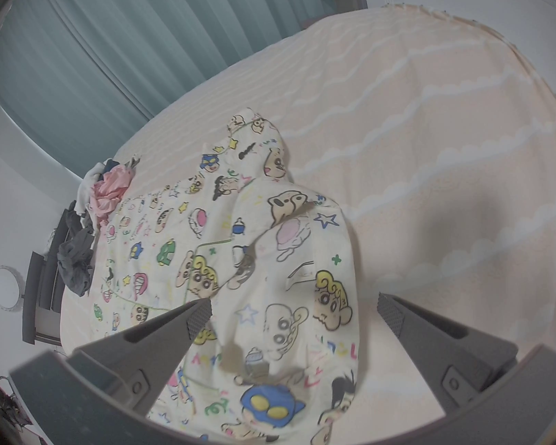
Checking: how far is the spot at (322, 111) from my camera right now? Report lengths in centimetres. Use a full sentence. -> The spot at (322, 111) has a depth from the camera of 23.7 cm.
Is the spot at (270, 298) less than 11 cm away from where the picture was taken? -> no
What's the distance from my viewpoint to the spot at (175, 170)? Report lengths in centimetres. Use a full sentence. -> From where the picture was taken, the spot at (175, 170) is about 38.7 cm away.
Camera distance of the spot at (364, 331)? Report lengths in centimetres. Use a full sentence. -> Relative to the camera, the spot at (364, 331) sits at a depth of 11.8 cm.
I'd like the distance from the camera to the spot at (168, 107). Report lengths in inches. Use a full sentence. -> The spot at (168, 107) sits 35.2 in from the camera.
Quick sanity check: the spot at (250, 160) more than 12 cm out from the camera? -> yes
